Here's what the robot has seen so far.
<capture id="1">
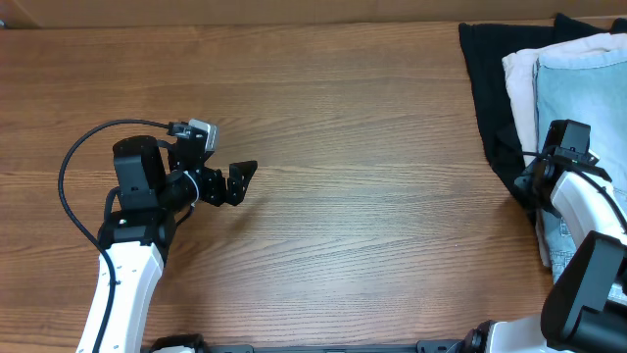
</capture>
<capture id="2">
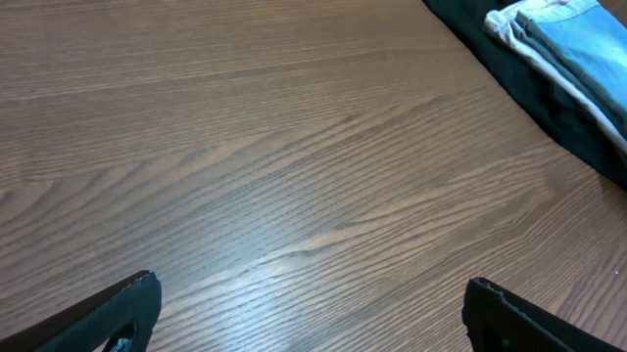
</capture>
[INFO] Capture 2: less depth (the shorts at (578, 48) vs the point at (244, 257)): The point at (244, 257)
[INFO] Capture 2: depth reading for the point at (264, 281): 0.262 m
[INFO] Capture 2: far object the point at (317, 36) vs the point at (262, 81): The point at (317, 36)
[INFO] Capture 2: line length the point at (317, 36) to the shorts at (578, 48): 0.441 m
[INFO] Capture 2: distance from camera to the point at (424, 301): 0.294 m
